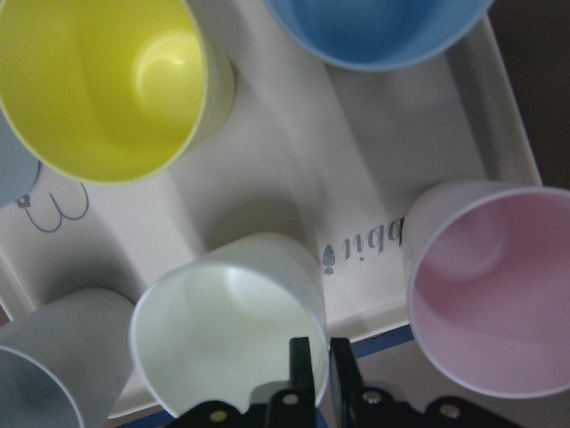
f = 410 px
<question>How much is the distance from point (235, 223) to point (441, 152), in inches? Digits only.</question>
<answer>4.5</answer>
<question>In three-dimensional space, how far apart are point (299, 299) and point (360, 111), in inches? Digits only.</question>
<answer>4.0</answer>
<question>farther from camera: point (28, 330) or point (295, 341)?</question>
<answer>point (28, 330)</answer>
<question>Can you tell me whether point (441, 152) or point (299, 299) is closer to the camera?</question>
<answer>point (299, 299)</answer>
